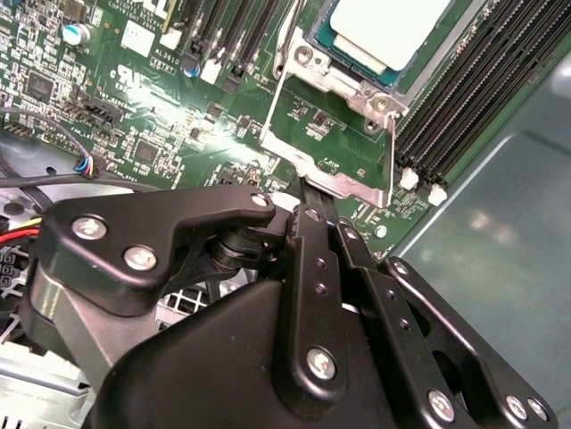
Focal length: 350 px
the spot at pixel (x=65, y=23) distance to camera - 16.2 centimetres
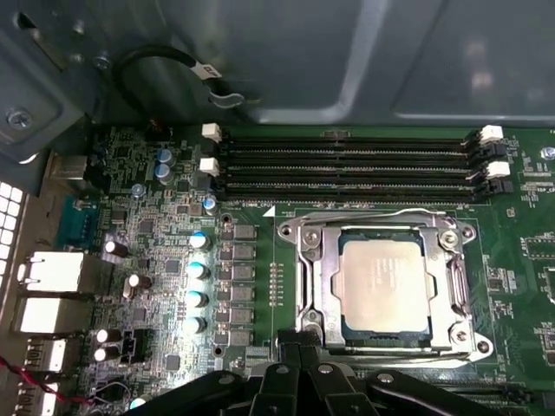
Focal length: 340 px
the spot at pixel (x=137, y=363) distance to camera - 16.4 centimetres
